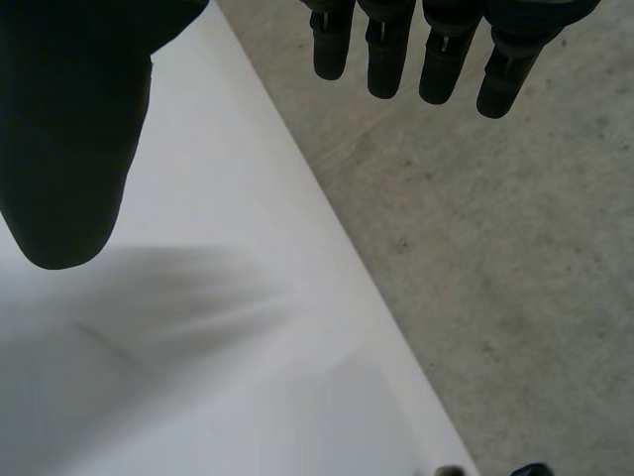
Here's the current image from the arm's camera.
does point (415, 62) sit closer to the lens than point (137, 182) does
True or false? false
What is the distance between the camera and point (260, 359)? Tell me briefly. The range from the camera to point (260, 359) is 0.293m.
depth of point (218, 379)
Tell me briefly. Point (218, 379) is at a depth of 0.248m.
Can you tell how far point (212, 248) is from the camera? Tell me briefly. The camera sees point (212, 248) at a depth of 0.319m.
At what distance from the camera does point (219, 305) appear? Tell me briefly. In camera coordinates, point (219, 305) has a depth of 0.288m.
